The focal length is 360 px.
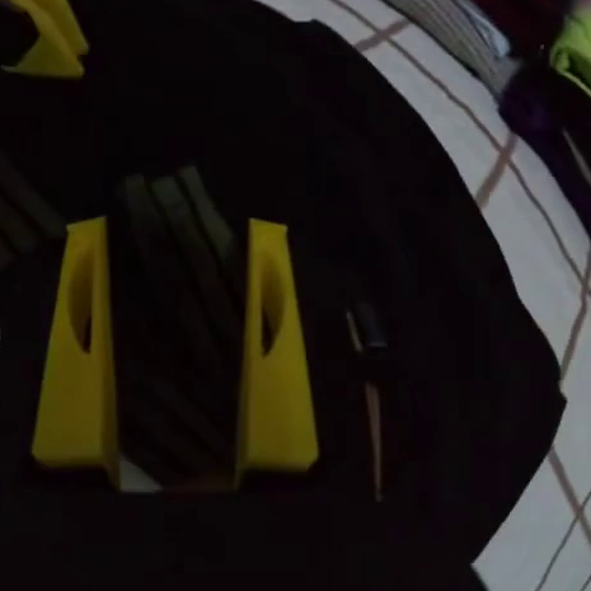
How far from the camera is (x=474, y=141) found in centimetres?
32.6

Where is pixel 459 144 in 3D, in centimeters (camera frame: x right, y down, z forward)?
(16.5, -13.7, 31.6)

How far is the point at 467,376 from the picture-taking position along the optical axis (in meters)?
0.24

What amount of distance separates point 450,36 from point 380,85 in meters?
0.20

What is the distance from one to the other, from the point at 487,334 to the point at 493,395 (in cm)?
4.3

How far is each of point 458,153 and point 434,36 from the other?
179 millimetres

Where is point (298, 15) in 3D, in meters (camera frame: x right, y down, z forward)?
(0.021, -0.275, 0.294)

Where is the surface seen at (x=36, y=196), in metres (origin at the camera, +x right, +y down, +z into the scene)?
(-0.142, -0.056, 0.157)

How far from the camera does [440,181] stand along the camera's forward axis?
0.837 ft

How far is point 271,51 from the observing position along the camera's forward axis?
0.726 ft

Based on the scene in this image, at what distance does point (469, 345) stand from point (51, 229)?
0.28 m

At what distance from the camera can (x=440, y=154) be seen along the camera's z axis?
25.9 cm

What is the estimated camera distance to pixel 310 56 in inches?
9.27

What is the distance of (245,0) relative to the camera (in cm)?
22.7

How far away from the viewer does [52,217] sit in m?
0.16

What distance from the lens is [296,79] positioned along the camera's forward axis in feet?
0.73
